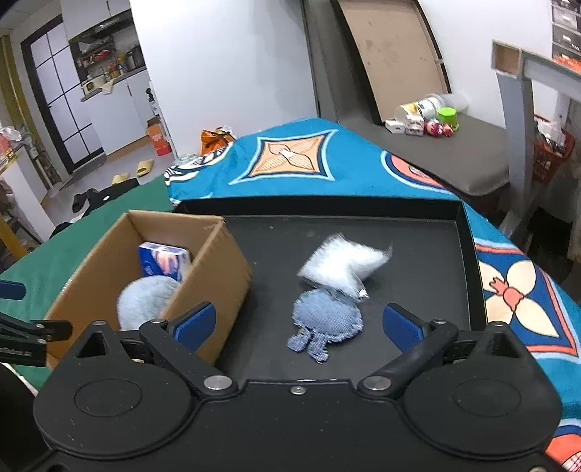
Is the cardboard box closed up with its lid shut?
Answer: No, the cardboard box is open.
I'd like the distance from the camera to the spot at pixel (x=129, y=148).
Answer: Around 2.192 m.
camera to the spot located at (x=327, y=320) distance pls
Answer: Roughly 0.233 m.
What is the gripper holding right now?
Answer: Nothing
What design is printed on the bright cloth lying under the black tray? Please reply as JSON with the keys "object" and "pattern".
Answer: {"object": "cloth", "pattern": "orange flower shapes on blue and cream"}
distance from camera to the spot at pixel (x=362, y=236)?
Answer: About 0.316 m from the camera.
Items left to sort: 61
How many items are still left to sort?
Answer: 61 items
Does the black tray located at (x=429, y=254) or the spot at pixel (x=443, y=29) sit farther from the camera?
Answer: I think the spot at pixel (x=443, y=29).
